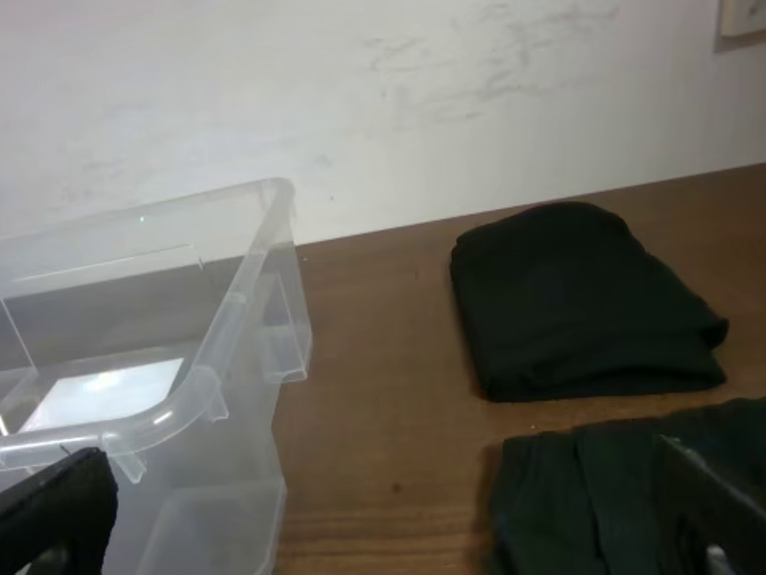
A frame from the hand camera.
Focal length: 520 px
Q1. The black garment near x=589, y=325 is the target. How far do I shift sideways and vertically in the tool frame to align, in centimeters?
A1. 15.0 centimeters right, 9.4 centimeters down

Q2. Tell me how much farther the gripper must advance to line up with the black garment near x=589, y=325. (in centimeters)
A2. approximately 22.8 centimeters

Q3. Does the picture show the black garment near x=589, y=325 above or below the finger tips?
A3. above

